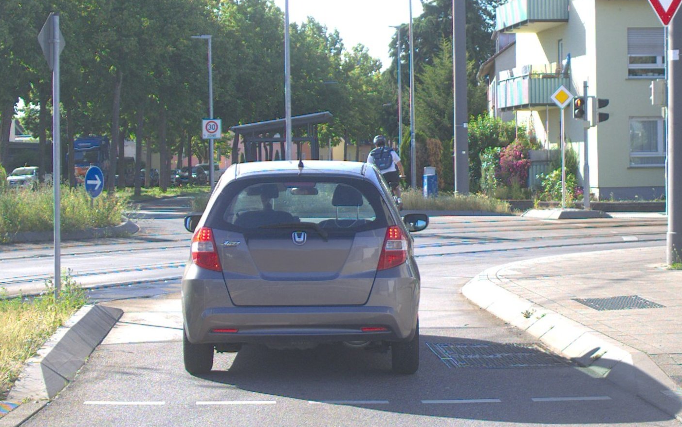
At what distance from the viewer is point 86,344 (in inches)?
512

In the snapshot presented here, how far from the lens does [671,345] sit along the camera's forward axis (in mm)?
12416

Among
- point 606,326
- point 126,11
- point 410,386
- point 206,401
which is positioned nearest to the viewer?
point 206,401

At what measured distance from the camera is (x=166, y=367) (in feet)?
41.0

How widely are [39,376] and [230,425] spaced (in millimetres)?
1976

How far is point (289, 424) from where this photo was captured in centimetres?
984

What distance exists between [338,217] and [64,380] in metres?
2.16

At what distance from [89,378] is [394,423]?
2813mm

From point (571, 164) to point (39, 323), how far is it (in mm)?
42007

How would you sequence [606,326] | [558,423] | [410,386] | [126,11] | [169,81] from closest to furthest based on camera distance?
1. [558,423]
2. [410,386]
3. [606,326]
4. [126,11]
5. [169,81]

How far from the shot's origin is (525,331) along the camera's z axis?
1510 cm

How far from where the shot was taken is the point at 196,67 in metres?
78.7

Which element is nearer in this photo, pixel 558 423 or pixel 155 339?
pixel 558 423

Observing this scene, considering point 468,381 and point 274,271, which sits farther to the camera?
point 468,381

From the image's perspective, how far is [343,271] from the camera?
35.8 feet

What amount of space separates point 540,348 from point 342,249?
3361mm

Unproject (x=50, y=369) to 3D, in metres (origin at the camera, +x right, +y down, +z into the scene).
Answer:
(-1.98, 1.06, 11.41)

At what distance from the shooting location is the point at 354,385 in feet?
38.3

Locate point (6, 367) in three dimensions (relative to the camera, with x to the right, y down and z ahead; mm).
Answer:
(-2281, 1044, 11428)

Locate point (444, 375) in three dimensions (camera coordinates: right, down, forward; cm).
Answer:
(75, 116, 1203)

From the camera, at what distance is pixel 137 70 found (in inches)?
2708

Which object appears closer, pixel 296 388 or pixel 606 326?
pixel 296 388

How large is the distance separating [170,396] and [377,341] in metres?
1.41
